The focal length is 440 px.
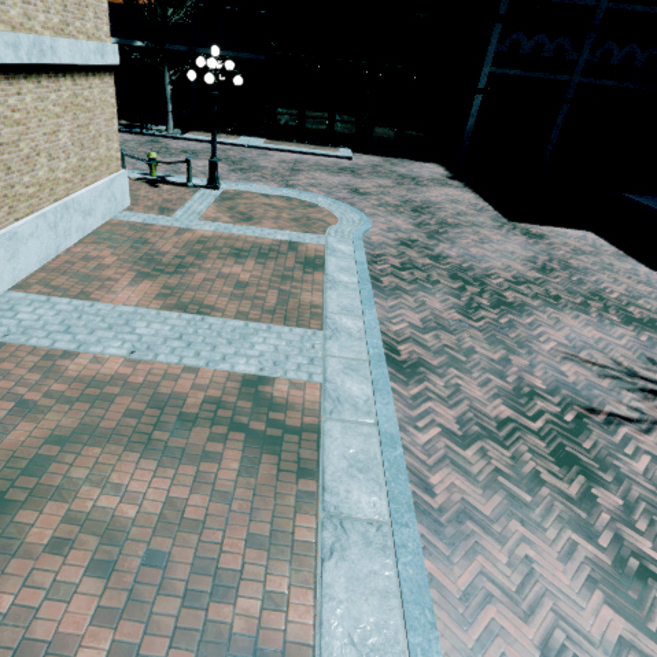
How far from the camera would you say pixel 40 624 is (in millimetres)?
2962

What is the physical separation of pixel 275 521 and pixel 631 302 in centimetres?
928

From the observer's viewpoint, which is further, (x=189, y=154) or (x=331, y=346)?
(x=189, y=154)

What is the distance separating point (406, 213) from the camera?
44.6ft

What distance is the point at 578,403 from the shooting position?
21.0 feet

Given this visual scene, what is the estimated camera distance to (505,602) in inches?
152

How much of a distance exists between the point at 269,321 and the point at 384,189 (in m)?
10.8

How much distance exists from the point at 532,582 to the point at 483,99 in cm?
2188

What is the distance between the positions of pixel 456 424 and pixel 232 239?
6236 millimetres

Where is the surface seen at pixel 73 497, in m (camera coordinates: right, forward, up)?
(-2.28, 3.79, -1.50)

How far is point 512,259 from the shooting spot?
11.2 metres

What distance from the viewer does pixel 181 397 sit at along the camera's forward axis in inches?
199

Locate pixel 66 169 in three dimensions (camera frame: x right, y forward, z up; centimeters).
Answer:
(-497, 775, 302)

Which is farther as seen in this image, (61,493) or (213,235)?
(213,235)

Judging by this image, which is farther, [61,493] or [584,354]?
[584,354]

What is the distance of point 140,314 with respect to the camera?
6.37 meters

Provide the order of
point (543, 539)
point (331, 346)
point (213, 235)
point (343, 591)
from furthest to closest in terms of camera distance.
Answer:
point (213, 235), point (331, 346), point (543, 539), point (343, 591)

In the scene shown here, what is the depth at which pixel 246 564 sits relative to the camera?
141 inches

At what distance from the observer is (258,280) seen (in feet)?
26.1

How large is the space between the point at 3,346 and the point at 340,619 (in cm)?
507

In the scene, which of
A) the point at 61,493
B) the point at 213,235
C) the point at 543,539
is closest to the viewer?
the point at 61,493

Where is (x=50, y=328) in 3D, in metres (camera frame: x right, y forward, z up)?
(-3.85, 5.74, 0.01)

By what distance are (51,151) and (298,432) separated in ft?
21.9
